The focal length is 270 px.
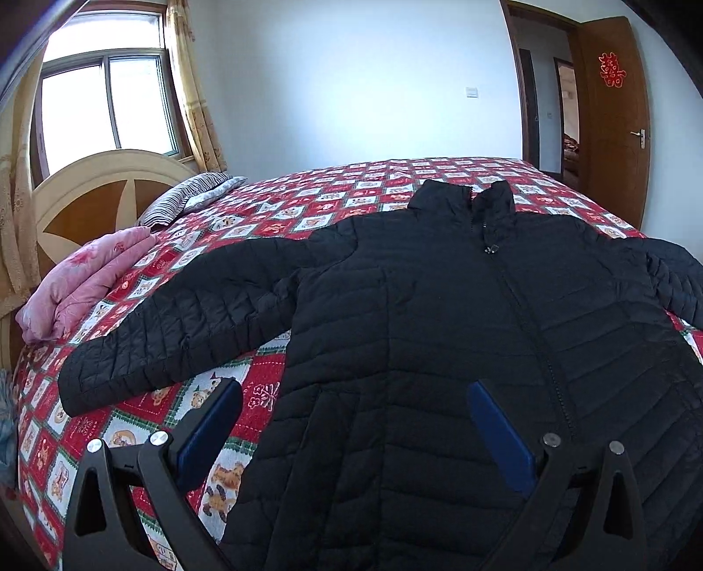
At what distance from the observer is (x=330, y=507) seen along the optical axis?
0.113m

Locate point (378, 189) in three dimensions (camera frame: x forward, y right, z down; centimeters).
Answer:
(70.4, 6.7, -31.1)

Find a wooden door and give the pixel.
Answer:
(615, 119)

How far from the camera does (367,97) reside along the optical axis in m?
1.581

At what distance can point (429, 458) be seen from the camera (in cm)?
12.7

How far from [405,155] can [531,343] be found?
6.647 feet

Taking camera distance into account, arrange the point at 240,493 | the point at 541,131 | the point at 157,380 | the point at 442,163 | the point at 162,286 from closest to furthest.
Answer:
the point at 240,493 < the point at 157,380 < the point at 162,286 < the point at 442,163 < the point at 541,131

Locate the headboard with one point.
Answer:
(88, 193)

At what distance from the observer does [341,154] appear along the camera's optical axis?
1877 mm

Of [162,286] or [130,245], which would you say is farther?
[130,245]

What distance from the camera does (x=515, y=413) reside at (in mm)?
73

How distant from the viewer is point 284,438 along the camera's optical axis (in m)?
0.152

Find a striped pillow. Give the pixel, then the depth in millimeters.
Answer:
[170, 203], 943 millimeters

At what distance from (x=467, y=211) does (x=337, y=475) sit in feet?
1.168

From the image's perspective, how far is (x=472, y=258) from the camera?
0.292 meters

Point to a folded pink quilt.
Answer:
[84,286]

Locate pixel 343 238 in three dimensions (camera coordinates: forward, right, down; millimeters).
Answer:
(361, -16, -85)

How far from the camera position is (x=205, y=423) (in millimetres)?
72

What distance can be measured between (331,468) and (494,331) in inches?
6.13

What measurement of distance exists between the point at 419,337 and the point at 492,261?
0.511 feet

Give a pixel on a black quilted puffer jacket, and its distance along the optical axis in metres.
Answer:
[440, 316], 0.217 metres

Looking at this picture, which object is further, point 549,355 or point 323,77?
point 323,77
